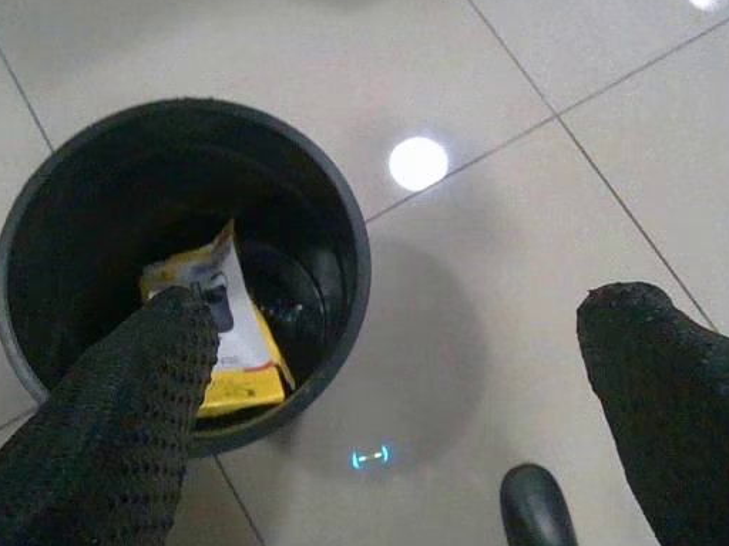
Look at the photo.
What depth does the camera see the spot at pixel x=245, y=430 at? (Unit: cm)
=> Approximately 36.6 cm.
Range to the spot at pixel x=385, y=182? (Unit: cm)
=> Approximately 68.1 cm.
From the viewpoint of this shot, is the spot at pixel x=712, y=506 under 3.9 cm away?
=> No.
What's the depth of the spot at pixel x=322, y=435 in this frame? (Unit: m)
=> Approximately 0.598 m.
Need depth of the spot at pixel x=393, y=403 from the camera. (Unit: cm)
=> Approximately 61.1 cm.
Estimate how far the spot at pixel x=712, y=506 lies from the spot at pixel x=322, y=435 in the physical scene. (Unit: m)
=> Approximately 0.554 m.
